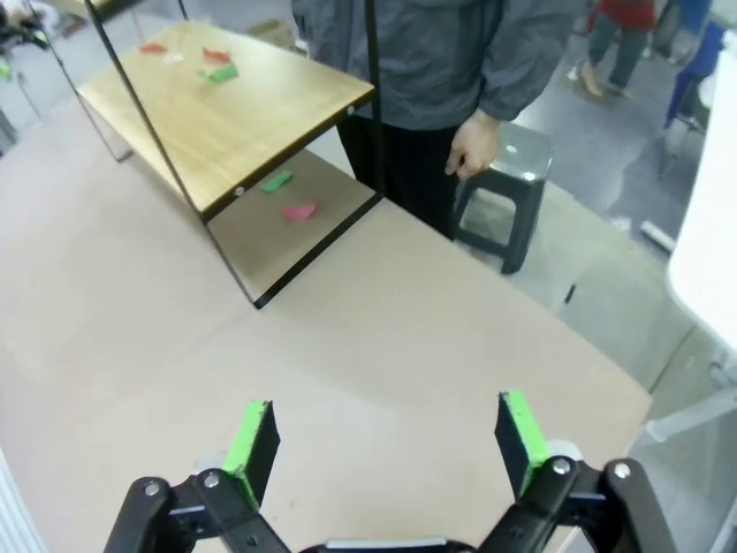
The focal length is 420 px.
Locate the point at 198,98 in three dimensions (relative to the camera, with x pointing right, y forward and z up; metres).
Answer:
(-0.180, 0.379, 0.198)

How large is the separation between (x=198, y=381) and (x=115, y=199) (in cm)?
34.1

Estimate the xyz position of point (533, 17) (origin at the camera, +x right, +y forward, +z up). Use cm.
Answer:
(20.5, 41.2, 33.7)

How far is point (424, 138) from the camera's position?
65.6cm

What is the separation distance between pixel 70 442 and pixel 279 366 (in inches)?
10.83

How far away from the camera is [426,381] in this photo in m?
0.39

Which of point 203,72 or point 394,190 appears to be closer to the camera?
point 203,72

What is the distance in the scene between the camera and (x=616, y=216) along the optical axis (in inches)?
55.89

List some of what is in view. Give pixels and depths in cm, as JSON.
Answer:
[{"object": "stool", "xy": [507, 186], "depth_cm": 115.3}, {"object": "shelf", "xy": [219, 114], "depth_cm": 35.9}]

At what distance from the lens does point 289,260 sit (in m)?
0.47

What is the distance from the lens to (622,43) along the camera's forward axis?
1559 millimetres

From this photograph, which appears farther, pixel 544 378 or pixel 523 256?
pixel 523 256

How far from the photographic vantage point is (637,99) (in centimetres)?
180.4

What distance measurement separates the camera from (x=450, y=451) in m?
0.36

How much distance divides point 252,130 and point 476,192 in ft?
4.33

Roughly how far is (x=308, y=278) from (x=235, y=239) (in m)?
0.11

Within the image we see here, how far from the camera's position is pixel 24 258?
0.50 meters

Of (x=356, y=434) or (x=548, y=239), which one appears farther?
(x=548, y=239)
